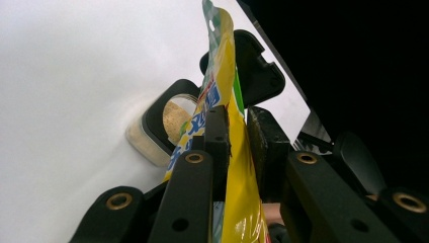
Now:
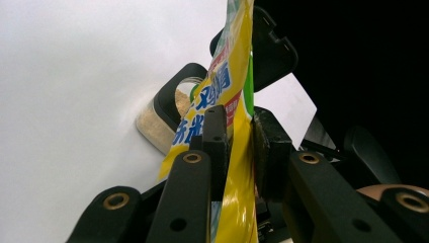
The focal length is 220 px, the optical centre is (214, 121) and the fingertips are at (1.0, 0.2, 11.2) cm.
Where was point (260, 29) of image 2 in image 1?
[247, 54]
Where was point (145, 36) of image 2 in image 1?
[137, 42]
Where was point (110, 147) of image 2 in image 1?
[101, 158]
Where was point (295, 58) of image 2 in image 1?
[284, 81]
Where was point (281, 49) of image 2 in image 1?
[270, 72]
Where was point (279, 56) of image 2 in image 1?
[268, 78]
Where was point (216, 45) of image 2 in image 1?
[206, 64]
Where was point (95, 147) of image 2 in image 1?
[86, 159]
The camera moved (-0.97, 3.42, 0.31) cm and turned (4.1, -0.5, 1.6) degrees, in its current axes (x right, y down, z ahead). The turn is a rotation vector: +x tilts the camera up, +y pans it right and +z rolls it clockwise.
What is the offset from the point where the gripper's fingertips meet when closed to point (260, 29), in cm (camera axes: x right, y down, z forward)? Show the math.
In image 1: (247, 54)
Lens distortion: small
Corrected for the turn = (247, 54) rotated by (-4.1, 0.5, -1.6) degrees = (247, 70)
Shift in y = 70 - 29 = 41 px
Pixels from centre = 70 - 121 = -51 px
Depth = (focal length * move down - pixels from centre * move ahead) / shift = (220 * 3.42 - (-51) * 0.31) / 41 = (752.4 - (-15.81)) / 41 = 768.21 / 41 = 18.7 cm
Right of the camera = (x - centre x) * depth / focal length = (260 - 214) * 18.7 / 220 = 3.9 cm
Down from the camera = (y - centre y) * depth / focal length = (29 - 121) * 18.7 / 220 = -7.8 cm
From the fingertips = (right, down, depth) - fingertips = (3.9, -7.8, 18.7) - (1.0, 0.2, 11.2) = (2.9, -8.0, 7.5) cm
Between the fingers? no
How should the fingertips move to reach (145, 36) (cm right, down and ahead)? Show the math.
In image 1: (137, 42)
Lens distortion: small
Corrected for the turn = (137, 42) rotated by (-4.1, 0.5, -1.6) degrees = (139, 62)
Shift in y = 62 - 36 = 26 px
Pixels from centre = 62 - 121 = -59 px
Depth = (focal length * move down - pixels from centre * move ahead) / shift = (220 * 3.42 - (-59) * 0.31) / 26 = (752.4 - (-18.29)) / 26 = 770.69 / 26 = 29.6 cm
Right of the camera = (x - centre x) * depth / focal length = (145 - 214) * 29.6 / 220 = -9.3 cm
Down from the camera = (y - centre y) * depth / focal length = (36 - 121) * 29.6 / 220 = -11.4 cm
From the fingertips = (right, down, depth) - fingertips = (-9.3, -11.4, 29.6) - (1.0, 0.2, 11.2) = (-10.3, -11.6, 18.4) cm
Between the fingers? no
